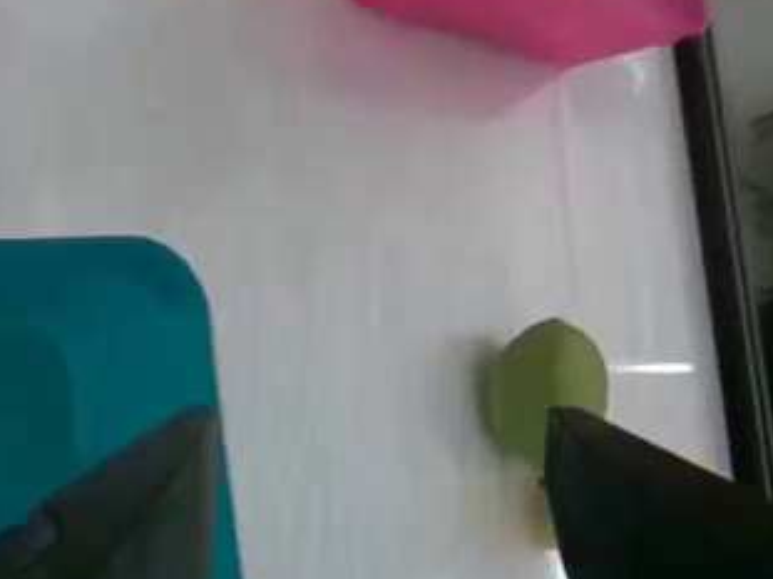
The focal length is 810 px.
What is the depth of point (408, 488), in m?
0.314
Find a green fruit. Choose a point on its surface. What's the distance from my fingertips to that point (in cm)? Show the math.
Where the fingertips would meet: at (389, 438), depth ≈ 10.9 cm
Green fruit: at (548, 388), depth ≈ 31.8 cm
Forward = object depth - fingertip depth = 31.8 - 10.9 = 20.9 cm
Right of the fingertips ≈ 8.3 cm
Down from the fingertips ≈ 1.6 cm
Total distance = sqrt(forward^2 + right^2 + down^2) = sqrt(20.9^2 + 8.3^2 + 1.6^2) = 22.5 cm
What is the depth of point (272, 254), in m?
0.290
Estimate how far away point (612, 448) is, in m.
0.093
